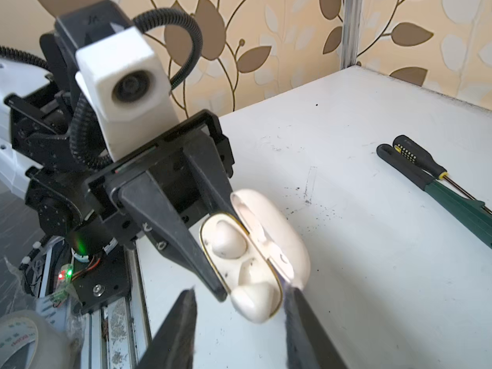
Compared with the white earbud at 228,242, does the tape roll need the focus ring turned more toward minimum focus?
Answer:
no
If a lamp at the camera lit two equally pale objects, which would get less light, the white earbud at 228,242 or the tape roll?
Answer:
the tape roll
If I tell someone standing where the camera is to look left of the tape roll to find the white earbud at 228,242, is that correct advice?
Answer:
no
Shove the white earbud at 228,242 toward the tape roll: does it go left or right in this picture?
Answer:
left
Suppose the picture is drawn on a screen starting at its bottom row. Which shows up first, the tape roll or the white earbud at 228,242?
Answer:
the tape roll
